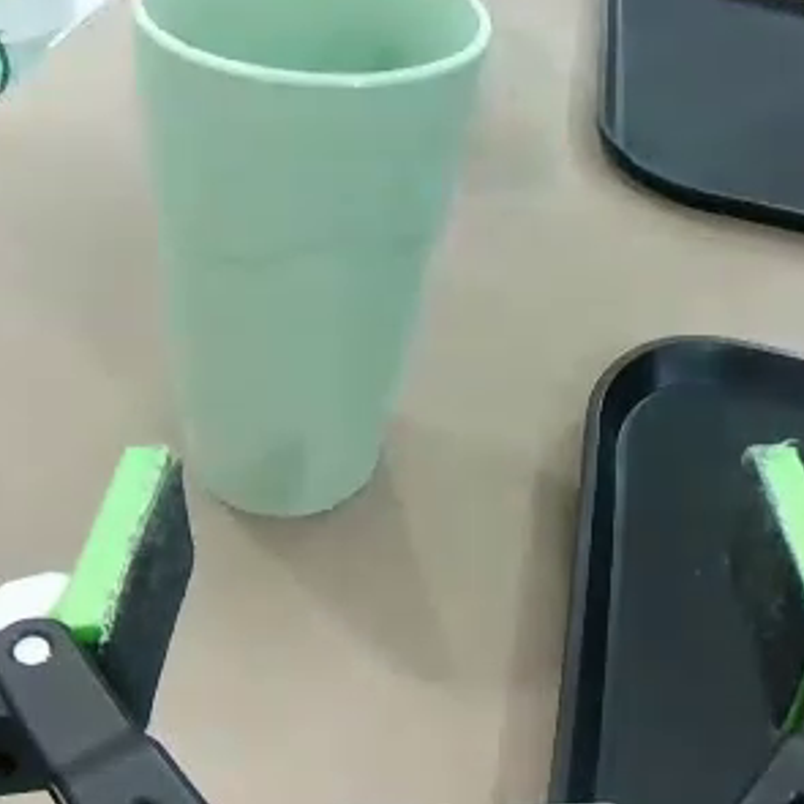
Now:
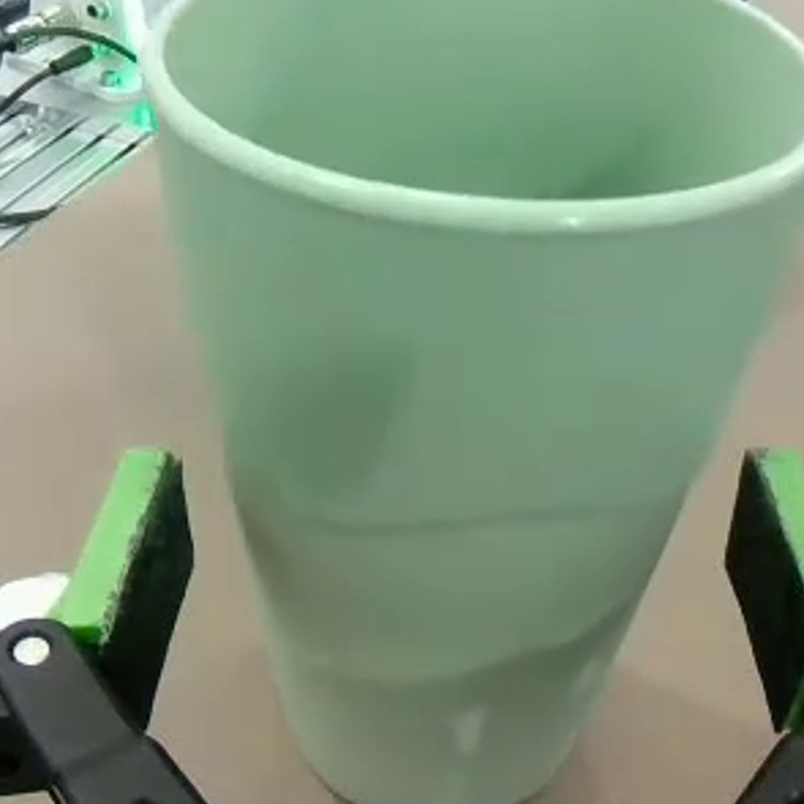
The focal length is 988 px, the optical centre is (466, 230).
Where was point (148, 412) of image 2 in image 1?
[53, 277]
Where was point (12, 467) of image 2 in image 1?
out of view
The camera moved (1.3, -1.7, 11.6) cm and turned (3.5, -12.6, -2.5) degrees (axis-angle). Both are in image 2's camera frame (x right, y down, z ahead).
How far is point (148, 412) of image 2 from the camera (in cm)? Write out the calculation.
Same point in image 1: (53, 277)
Lens distortion: too large to triangulate
Estimated depth ≈ 28.0 cm
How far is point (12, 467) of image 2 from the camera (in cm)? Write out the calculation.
Same point in image 1: out of view, so can't triangulate
Estimated depth ≈ 25.5 cm
